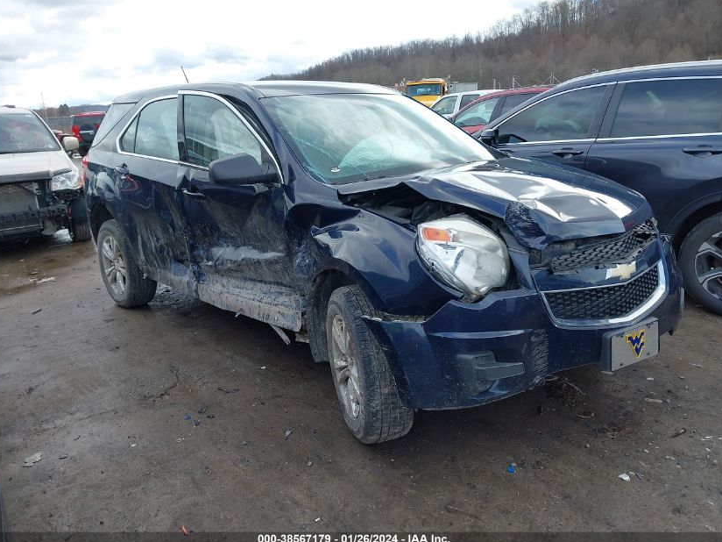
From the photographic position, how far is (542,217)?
2.60 metres

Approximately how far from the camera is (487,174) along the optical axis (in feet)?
10.2

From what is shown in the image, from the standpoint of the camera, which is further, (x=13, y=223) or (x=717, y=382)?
(x=13, y=223)

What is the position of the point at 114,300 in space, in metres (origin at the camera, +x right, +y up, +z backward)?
(-2.33, -0.28, -5.64)

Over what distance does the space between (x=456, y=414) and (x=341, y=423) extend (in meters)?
0.64

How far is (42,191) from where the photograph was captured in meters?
7.84

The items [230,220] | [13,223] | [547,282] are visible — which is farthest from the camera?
[13,223]

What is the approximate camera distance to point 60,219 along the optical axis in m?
8.03

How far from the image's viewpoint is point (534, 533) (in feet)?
7.83

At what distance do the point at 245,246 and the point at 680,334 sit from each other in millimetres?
3072

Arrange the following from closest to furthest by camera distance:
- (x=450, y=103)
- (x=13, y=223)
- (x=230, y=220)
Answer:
(x=230, y=220) → (x=13, y=223) → (x=450, y=103)

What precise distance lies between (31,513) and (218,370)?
153 cm

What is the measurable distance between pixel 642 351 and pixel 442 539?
123 cm

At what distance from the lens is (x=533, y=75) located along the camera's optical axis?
65800 millimetres

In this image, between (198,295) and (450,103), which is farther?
(450,103)

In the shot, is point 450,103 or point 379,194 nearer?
point 379,194

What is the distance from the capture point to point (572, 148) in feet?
16.7

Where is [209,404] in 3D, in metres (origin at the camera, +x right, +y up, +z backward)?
(-0.91, -0.81, -3.61)

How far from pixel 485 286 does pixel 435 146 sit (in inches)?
60.6

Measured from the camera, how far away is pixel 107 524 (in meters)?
2.60

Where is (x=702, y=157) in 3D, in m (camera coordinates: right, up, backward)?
(2.48, 0.82, -4.35)

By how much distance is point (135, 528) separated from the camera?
2560 millimetres

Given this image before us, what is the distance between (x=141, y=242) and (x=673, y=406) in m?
3.96
